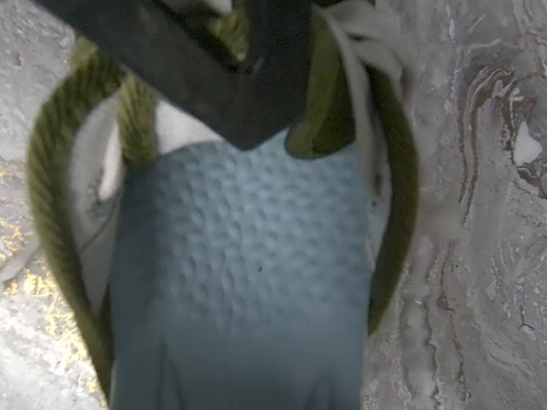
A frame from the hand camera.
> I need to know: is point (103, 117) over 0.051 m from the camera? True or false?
true
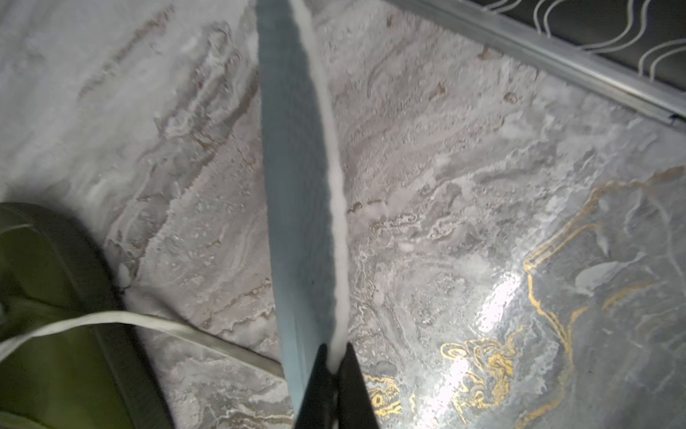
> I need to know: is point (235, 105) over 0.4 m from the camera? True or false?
false
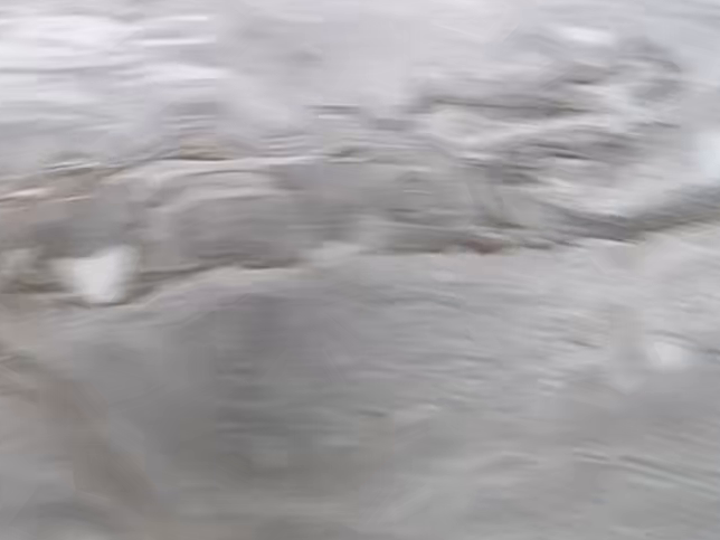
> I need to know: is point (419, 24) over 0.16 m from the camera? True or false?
true
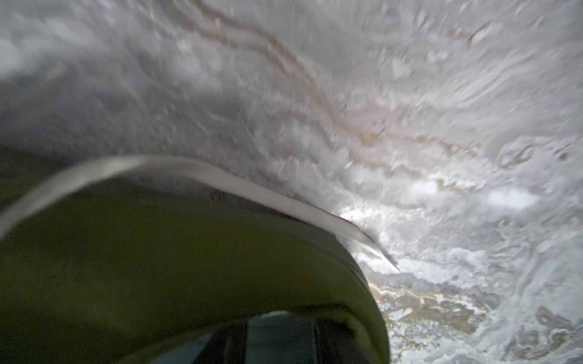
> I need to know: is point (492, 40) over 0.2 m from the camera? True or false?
false
